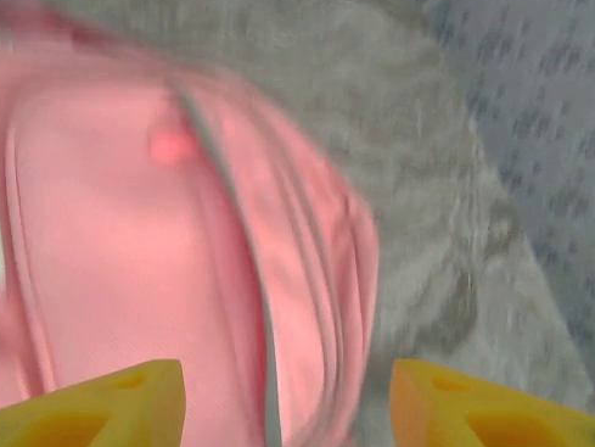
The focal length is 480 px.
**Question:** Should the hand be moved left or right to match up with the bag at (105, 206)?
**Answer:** left

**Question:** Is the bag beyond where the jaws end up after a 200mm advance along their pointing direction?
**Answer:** No.

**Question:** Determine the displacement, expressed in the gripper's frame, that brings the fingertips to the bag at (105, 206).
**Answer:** Left 92mm, then down 33mm, then forward 150mm.

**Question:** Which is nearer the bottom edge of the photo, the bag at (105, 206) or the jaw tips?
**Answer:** The jaw tips.

